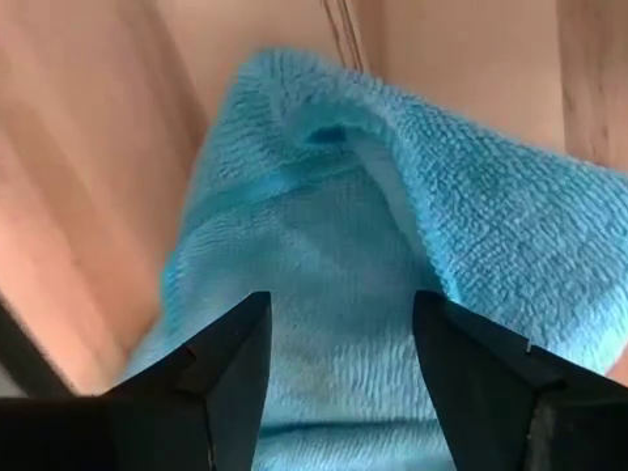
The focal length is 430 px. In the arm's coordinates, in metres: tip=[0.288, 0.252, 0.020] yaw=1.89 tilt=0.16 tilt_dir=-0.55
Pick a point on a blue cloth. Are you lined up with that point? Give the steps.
Blue cloth: at (432, 249)
Spot straight below the gripper: (351, 291)
Gap right in the image ≈ 0.020 m
Gap up in the image ≈ 0.015 m
Image right, in the arm's axes = (cos(yaw), sin(yaw)) = (cos(1.89), sin(1.89)) = (-0.314, 0.949)
Image up, in the arm's axes = (-sin(yaw), cos(yaw)) = (-0.949, -0.314)
Move = gap right × image right + gap up × image up = 0.020 × (-0.314, 0.949) + 0.015 × (-0.949, -0.314) = (-0.021, 0.014) m
New position = tip + move = (0.288, 0.252) + (-0.021, 0.014) = (0.267, 0.266) m
Length of the move = √((-0.021)² + 0.014²) = 0.025 m
Lined up (within 0.02 m)? 0.025 ≥ 0.02, so no
